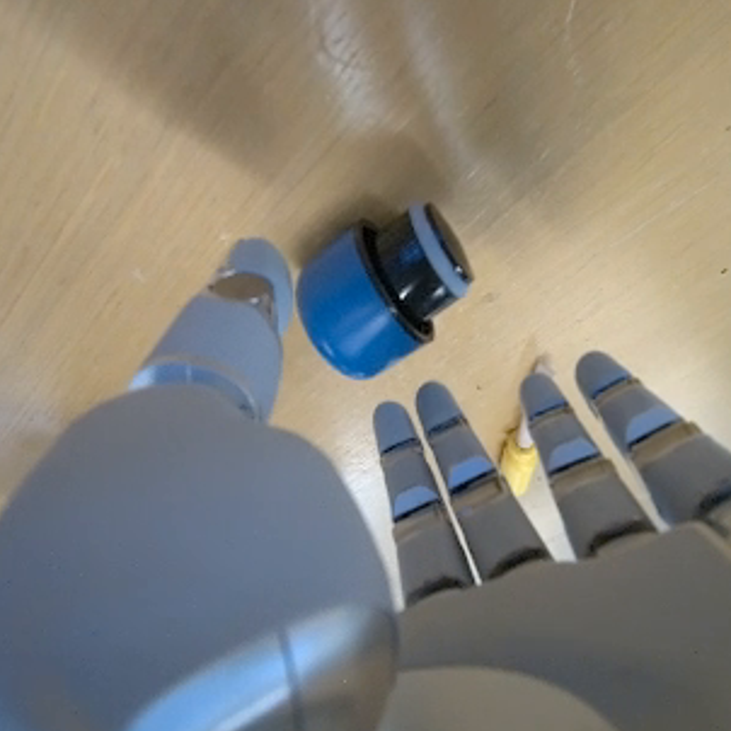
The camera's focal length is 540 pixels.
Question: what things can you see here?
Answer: there's a rounded blue and black object, a yellow thing with a pale tip partly behind the fingers, and a grey robot hand over a wooden surface.

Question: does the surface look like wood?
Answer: yes, it looks like light wood with a visible grain.

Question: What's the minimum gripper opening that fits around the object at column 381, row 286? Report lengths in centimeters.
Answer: Around 5.6 centimeters.

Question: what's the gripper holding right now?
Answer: nothing, it looks empty

